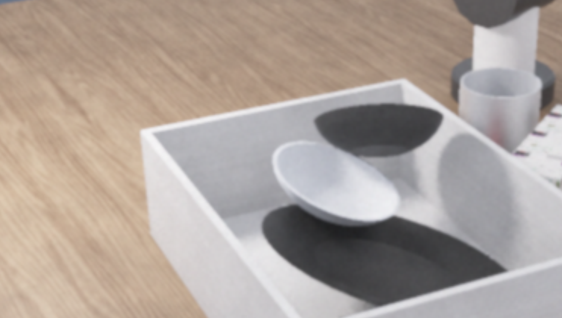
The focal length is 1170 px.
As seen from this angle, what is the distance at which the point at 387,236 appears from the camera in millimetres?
1136

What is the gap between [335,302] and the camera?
1.104 metres

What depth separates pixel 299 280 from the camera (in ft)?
3.740

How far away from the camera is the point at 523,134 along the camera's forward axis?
1274 mm

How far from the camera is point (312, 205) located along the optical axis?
3.548 feet

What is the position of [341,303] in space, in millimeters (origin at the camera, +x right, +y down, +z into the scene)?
(57, 137, 1101)

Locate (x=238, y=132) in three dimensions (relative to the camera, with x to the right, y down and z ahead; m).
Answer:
(-0.044, -0.027, 1.223)

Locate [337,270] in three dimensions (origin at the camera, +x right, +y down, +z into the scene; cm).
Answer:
(4.9, 9.8, 103.0)

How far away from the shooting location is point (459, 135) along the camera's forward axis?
1.180 m

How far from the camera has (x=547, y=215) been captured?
1056mm

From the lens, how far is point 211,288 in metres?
1.061

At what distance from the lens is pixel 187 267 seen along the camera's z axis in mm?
1127
